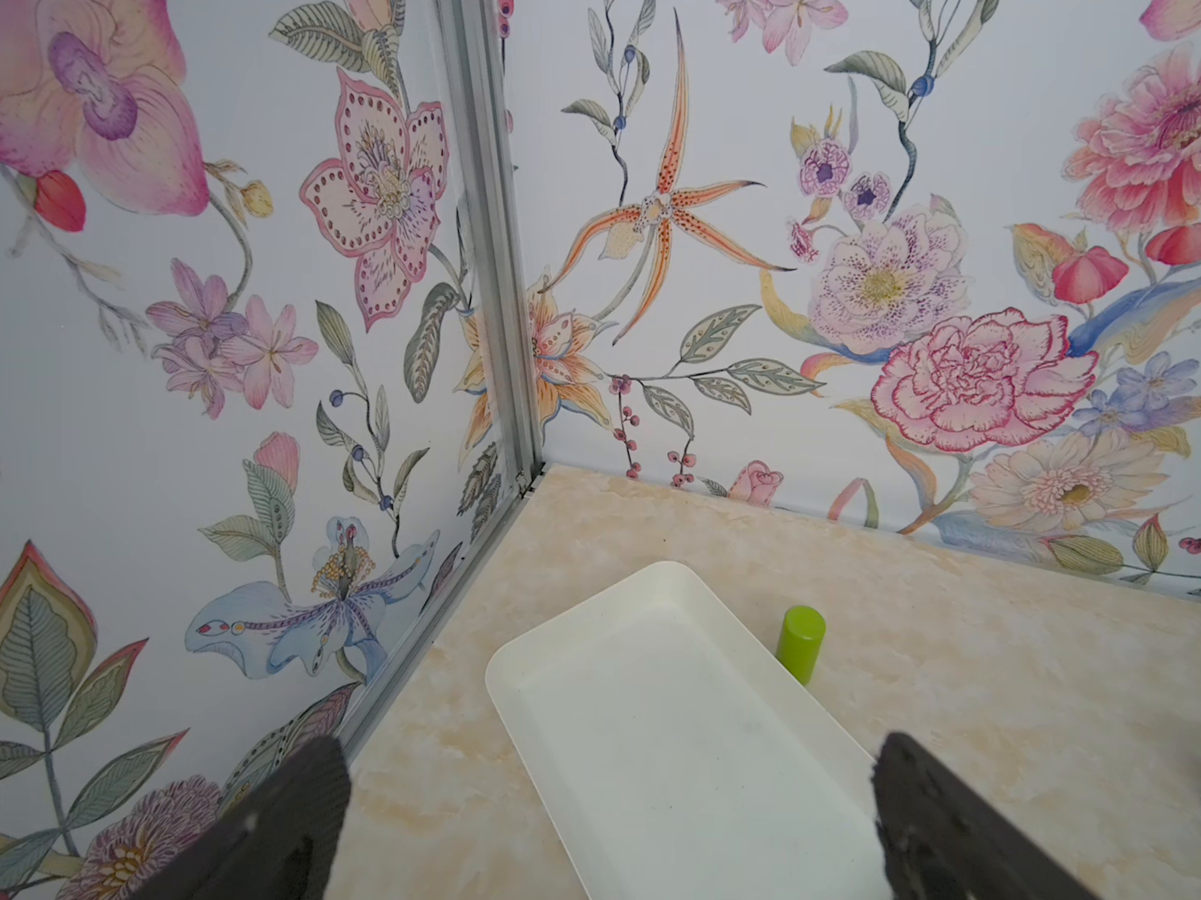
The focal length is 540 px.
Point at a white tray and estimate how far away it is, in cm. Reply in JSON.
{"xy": [703, 781], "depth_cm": 36.9}
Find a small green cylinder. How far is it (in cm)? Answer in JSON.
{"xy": [805, 624], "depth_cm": 39.9}
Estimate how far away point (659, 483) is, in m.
0.647
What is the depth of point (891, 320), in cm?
46.8
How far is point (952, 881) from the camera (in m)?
0.076
